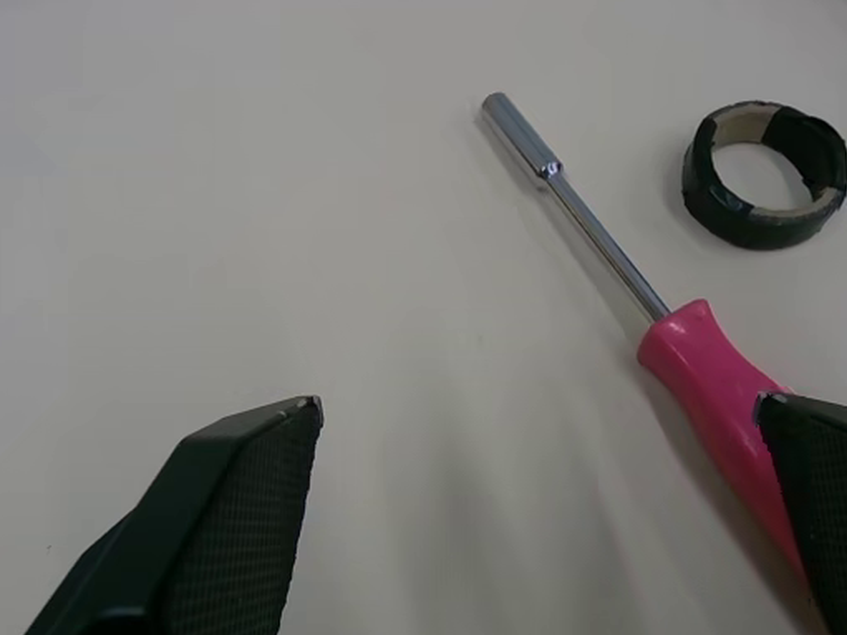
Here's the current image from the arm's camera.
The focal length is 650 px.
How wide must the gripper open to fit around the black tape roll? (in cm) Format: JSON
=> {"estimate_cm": 4.1}
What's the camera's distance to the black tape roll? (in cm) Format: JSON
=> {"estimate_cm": 18.3}
